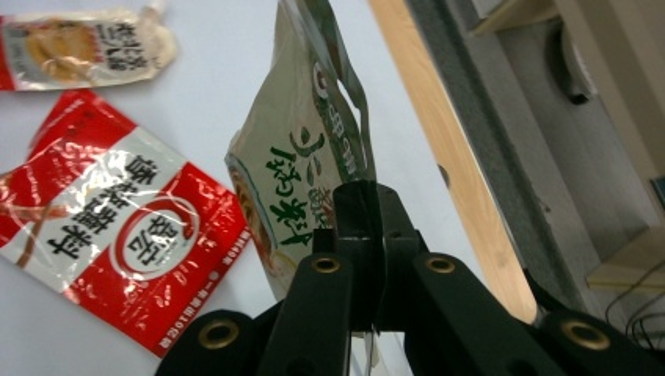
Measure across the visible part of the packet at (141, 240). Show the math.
Physical size ≈ 19.0 cm
Edges: (28, 160), (210, 290)
Size in pixels = √((210 - 28)² + (290 - 160)²) = 224 px
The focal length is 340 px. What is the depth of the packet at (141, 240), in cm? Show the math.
Distance = focal length · physical size / size in pixels = 340 · 19.0 / 224 = 28.8 cm
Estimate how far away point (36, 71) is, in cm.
30.3
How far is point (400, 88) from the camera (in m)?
0.476
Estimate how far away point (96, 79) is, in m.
0.324
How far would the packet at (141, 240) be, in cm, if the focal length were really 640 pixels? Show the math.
Distance = focal length · physical size / size in pixels = 640 · 19.0 / 224 = 54.3 cm
